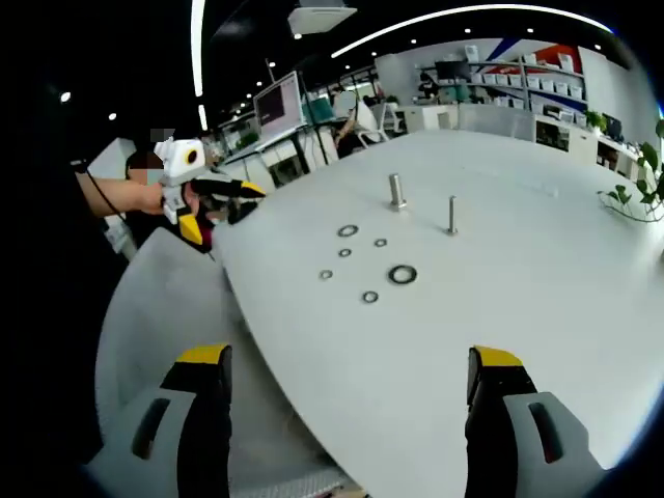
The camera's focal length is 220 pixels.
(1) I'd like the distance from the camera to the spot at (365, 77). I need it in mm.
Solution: 3225 millimeters from the camera.
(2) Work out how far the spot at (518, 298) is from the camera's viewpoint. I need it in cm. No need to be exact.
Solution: It's 18 centimeters away.
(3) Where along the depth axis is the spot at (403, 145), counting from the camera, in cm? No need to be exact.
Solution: 78 centimeters or so.
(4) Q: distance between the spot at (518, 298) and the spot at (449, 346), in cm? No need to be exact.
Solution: Best guess: 10 centimeters.
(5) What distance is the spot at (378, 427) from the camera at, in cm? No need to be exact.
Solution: I'd estimate 13 centimeters.
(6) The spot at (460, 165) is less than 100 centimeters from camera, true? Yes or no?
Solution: yes
